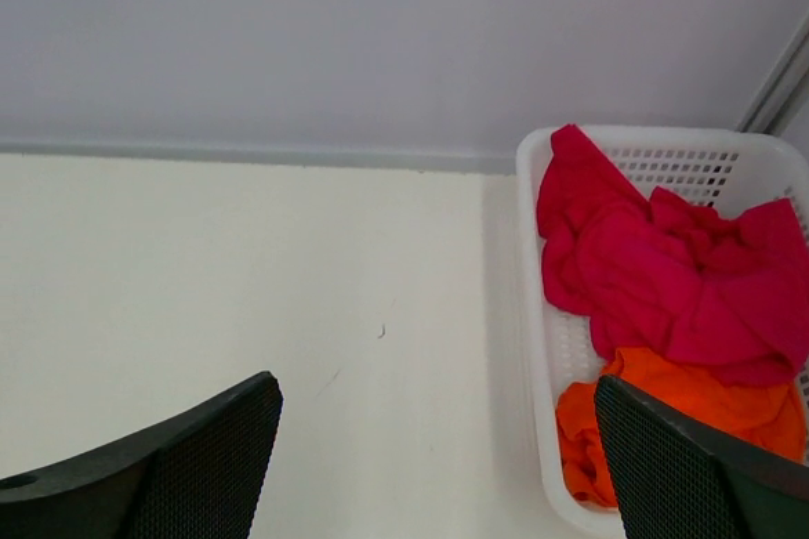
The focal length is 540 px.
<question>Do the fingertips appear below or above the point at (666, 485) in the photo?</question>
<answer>above</answer>
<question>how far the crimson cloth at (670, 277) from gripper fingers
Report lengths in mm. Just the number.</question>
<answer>374</answer>
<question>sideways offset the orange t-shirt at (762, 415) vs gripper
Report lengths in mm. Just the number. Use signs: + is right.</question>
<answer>257</answer>
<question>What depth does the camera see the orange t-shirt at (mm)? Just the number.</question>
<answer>428</answer>
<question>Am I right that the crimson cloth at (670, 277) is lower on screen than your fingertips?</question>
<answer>no</answer>
